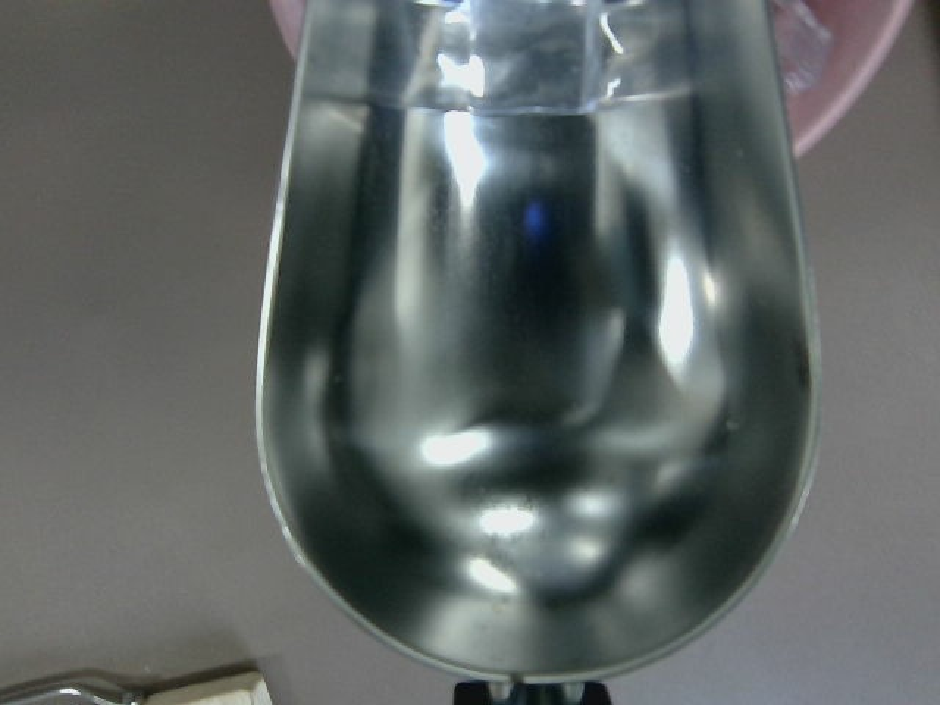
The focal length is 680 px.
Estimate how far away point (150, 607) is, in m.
0.338
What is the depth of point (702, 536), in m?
0.128
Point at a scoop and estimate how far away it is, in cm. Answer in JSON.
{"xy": [536, 359], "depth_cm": 15.2}
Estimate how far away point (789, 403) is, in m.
0.127
